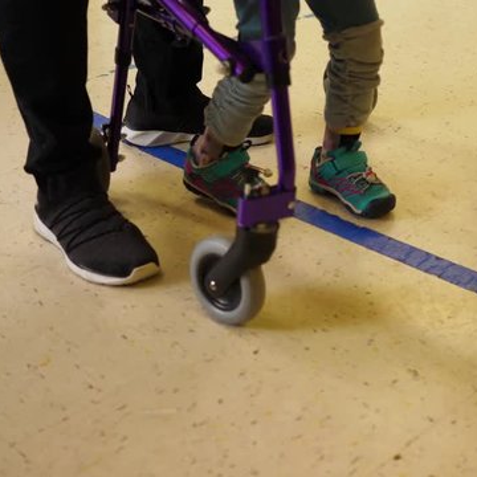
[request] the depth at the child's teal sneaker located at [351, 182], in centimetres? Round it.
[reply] Maybe 212 cm.
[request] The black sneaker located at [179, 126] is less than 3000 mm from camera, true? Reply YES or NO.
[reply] YES
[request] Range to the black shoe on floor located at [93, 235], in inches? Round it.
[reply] It's roughly 78 in from the lens.
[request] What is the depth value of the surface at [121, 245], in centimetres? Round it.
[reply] 195 cm.
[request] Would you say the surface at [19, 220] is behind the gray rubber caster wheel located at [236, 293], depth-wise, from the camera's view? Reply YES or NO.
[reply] YES
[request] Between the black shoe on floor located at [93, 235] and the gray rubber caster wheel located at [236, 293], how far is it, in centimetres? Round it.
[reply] Roughly 28 cm.
